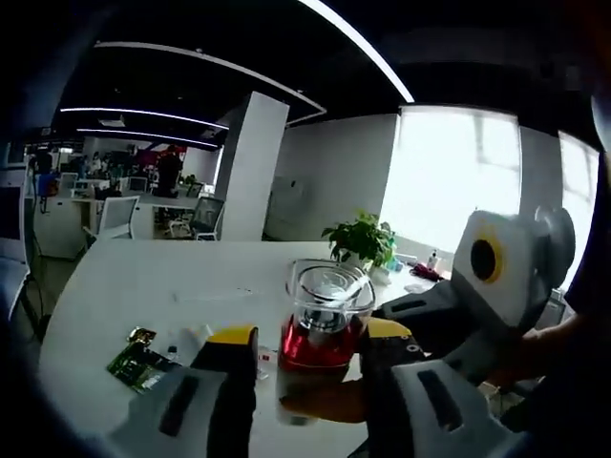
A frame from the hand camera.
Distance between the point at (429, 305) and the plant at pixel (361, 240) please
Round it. approx. 0.9 meters
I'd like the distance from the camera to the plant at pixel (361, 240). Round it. approx. 1.0 meters
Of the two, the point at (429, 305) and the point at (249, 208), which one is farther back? the point at (249, 208)
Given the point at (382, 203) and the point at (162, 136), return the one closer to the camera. the point at (382, 203)
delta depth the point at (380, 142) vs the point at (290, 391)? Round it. approx. 2.5 meters
